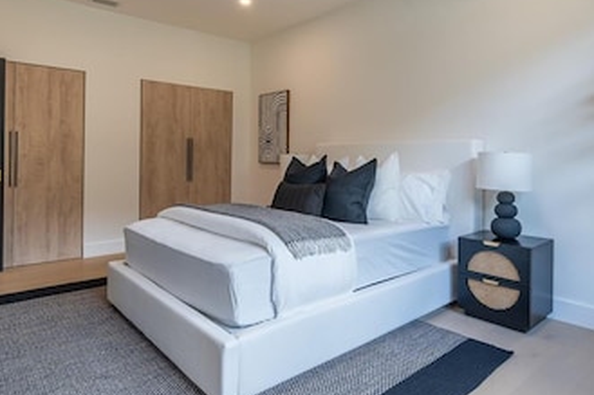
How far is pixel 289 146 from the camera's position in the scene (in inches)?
205

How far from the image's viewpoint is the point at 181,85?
5.21m

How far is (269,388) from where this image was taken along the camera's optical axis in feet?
6.88

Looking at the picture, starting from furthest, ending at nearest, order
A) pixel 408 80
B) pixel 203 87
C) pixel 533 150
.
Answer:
pixel 203 87
pixel 408 80
pixel 533 150

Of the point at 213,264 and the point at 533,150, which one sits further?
the point at 533,150

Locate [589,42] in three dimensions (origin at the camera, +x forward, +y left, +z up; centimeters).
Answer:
(257, -192, 102)

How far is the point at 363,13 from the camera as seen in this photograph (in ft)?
13.5

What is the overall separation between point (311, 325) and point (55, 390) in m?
1.23

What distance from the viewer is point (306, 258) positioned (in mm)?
2209

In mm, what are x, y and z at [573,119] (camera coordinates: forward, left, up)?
(2683, -1849, 529)

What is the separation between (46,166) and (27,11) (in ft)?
5.08

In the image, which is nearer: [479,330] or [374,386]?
[374,386]

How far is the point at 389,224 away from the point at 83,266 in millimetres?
3088

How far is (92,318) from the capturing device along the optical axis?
2975 mm

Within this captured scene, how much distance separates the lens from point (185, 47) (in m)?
5.18

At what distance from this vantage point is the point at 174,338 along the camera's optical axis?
2239mm

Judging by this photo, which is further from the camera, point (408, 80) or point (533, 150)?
point (408, 80)

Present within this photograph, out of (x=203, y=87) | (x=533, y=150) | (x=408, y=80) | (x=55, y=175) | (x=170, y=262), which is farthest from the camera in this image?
(x=203, y=87)

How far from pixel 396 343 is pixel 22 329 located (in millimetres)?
2302

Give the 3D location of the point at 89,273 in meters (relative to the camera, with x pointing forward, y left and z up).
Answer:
(4.08, 1.91, -0.67)

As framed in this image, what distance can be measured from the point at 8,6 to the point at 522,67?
4.66 metres

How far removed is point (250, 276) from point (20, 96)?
11.6ft

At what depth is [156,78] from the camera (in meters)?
5.01
